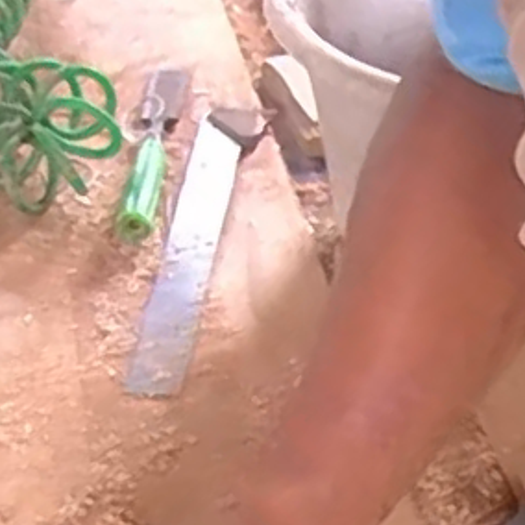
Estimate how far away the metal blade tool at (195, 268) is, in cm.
75.8
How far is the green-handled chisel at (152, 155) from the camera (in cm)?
80.7
